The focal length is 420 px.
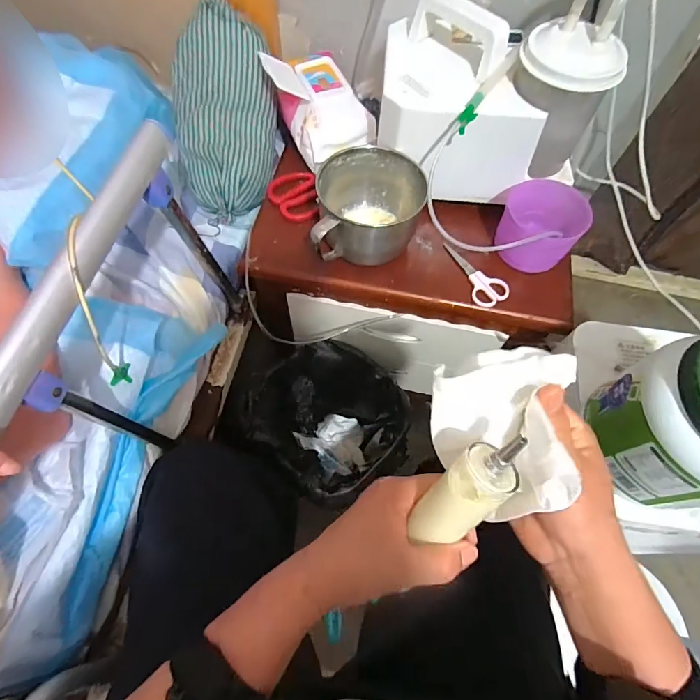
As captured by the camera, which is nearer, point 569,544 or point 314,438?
point 569,544

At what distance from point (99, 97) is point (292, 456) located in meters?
0.611

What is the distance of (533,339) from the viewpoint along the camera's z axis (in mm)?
603

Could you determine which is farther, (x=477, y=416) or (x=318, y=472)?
(x=318, y=472)

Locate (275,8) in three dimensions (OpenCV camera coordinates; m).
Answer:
(-0.114, -0.527, 0.641)

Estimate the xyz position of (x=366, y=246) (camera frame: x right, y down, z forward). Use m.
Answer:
(0.022, -0.140, 0.560)

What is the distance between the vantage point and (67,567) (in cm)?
41.1

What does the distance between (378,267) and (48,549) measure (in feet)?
1.628

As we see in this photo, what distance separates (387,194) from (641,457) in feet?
1.475

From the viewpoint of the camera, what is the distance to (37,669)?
39.7 centimetres

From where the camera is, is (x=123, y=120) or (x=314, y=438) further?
(x=314, y=438)

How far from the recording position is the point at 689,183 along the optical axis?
3.013 ft

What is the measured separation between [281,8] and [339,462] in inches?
31.36

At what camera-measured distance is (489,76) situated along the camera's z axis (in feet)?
1.655

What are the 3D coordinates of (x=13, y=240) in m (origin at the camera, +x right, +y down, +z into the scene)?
(-0.403, -0.131, 0.497)

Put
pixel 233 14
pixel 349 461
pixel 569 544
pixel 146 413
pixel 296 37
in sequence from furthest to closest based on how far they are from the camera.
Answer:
pixel 349 461
pixel 296 37
pixel 233 14
pixel 146 413
pixel 569 544

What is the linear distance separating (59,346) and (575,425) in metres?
0.583

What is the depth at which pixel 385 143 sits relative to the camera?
556mm

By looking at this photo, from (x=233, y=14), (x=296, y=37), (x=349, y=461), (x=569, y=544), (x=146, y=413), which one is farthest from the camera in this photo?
(x=349, y=461)

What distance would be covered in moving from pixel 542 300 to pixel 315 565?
448 millimetres

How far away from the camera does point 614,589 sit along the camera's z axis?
0.840 feet

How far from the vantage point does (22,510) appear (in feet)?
1.467

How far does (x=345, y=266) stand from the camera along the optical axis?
0.586 meters
